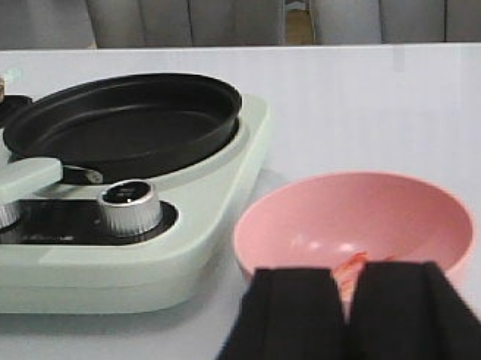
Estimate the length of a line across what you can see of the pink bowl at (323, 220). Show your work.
Real size ≈ 12.9 cm
Edge pixels: (240, 222), (474, 230)
Size in pixels = sqrt((474 - 240)^2 + (230 - 222)^2) = 234 px
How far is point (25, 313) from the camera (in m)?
0.432
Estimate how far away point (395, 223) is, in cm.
44.4
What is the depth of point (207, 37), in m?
1.849
